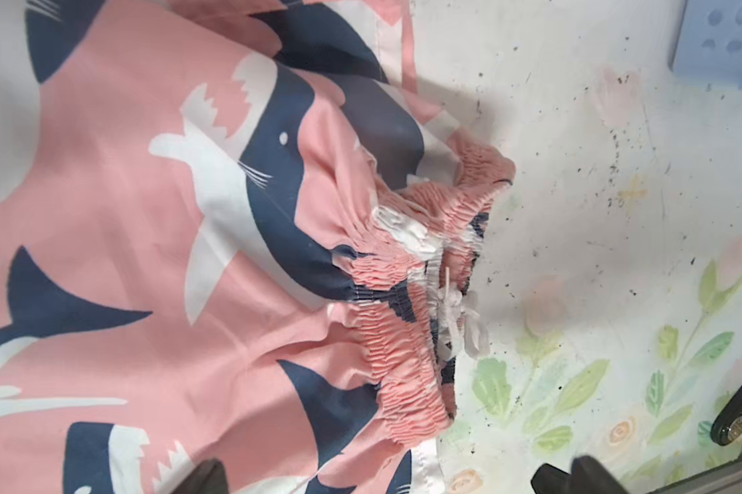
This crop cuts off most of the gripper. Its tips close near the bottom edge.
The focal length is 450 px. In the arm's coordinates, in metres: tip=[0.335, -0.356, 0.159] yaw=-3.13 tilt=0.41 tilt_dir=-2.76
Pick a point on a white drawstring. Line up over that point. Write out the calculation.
White drawstring: at (458, 307)
Where the gripper would land: (305, 295)
Offset right in the image ≈ 0.078 m
Offset up in the image ≈ -0.026 m
Image right, in the arm's axes = (cos(yaw), sin(yaw)) = (cos(-3.13), sin(-3.13)) = (-1.000, -0.012)
Image up, in the arm's axes = (-sin(yaw), cos(yaw)) = (0.012, -1.000)
Move = offset right × image right + offset up × image up = 0.078 × (-1.000, -0.012) + (-0.026) × (0.012, -1.000) = (-0.078, 0.025) m
New position = tip + move = (0.335, -0.356) + (-0.078, 0.025) = (0.257, -0.331) m
Length of the move = √((-0.078)² + 0.025²) = 0.082 m
Lined up before moving (within 0.02 m)? 0.082 ≥ 0.02, so no
